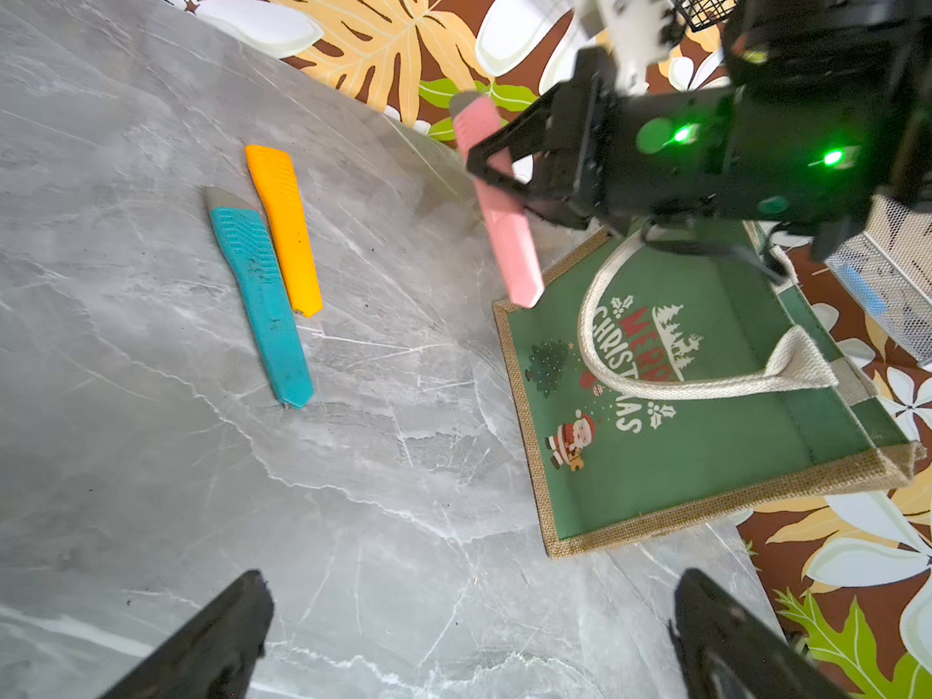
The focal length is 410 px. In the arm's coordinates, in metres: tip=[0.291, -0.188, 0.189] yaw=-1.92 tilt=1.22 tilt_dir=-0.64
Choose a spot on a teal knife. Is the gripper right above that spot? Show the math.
Teal knife: at (260, 298)
Where the gripper would land: (249, 650)
Gap right in the image ≈ -0.055 m, ignoring height (the point only appears right of the landing spot because of the viewpoint)
Gap up in the image ≈ 0.182 m
Image right, in the arm's axes = (cos(yaw), sin(yaw)) = (cos(-1.92), sin(-1.92)) = (-0.342, -0.940)
Image up, in the arm's axes = (-sin(yaw), cos(yaw)) = (0.940, -0.342)
Move = gap right * image right + gap up * image up = -0.055 * (-0.342, -0.940) + 0.182 * (0.940, -0.342) = (0.190, -0.011) m
Target = tip + move = (0.291, -0.188) + (0.190, -0.011) = (0.481, -0.199) m
Distance to move = sqrt(0.190^2 + (-0.011)^2) = 0.190 m
Lined up (within 0.02 m)? 0.190 >= 0.02, so no
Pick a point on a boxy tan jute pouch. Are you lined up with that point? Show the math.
Boxy tan jute pouch: at (712, 445)
Where the gripper would land: (249, 650)
Gap right in the image ≈ 0.225 m
Gap up in the image ≈ 0.112 m
Image right, in the arm's axes = (cos(yaw), sin(yaw)) = (cos(-1.92), sin(-1.92)) = (-0.342, -0.940)
Image up, in the arm's axes = (-sin(yaw), cos(yaw)) = (0.940, -0.342)
Move = gap right * image right + gap up * image up = 0.225 * (-0.342, -0.940) + 0.112 * (0.940, -0.342) = (0.028, -0.250) m
Target = tip + move = (0.291, -0.188) + (0.028, -0.250) = (0.319, -0.438) m
Distance to move = sqrt(0.028^2 + (-0.250)^2) = 0.252 m
Lined up (within 0.02 m)? 0.252 >= 0.02, so no
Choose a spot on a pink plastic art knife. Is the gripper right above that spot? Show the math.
Pink plastic art knife: at (499, 216)
Where the gripper would land: (249, 650)
Gap right in the image ≈ 0.045 m
Gap up in the image ≈ 0.212 m
Image right, in the arm's axes = (cos(yaw), sin(yaw)) = (cos(-1.92), sin(-1.92)) = (-0.342, -0.940)
Image up, in the arm's axes = (-sin(yaw), cos(yaw)) = (0.940, -0.342)
Move = gap right * image right + gap up * image up = 0.045 * (-0.342, -0.940) + 0.212 * (0.940, -0.342) = (0.184, -0.115) m
Target = tip + move = (0.291, -0.188) + (0.184, -0.115) = (0.475, -0.303) m
Distance to move = sqrt(0.184^2 + (-0.115)^2) = 0.217 m
Lined up (within 0.02 m)? 0.217 >= 0.02, so no
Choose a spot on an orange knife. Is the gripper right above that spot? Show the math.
Orange knife: at (287, 228)
Where the gripper would land: (249, 650)
Gap right in the image ≈ -0.057 m, ignoring height (the point only appears right of the landing spot because of the viewpoint)
Gap up in the image ≈ 0.250 m
Image right, in the arm's axes = (cos(yaw), sin(yaw)) = (cos(-1.92), sin(-1.92)) = (-0.342, -0.940)
Image up, in the arm's axes = (-sin(yaw), cos(yaw)) = (0.940, -0.342)
Move = gap right * image right + gap up * image up = -0.057 * (-0.342, -0.940) + 0.250 * (0.940, -0.342) = (0.254, -0.032) m
Target = tip + move = (0.291, -0.188) + (0.254, -0.032) = (0.545, -0.220) m
Distance to move = sqrt(0.254^2 + (-0.032)^2) = 0.256 m
Lined up (within 0.02 m)? 0.256 >= 0.02, so no
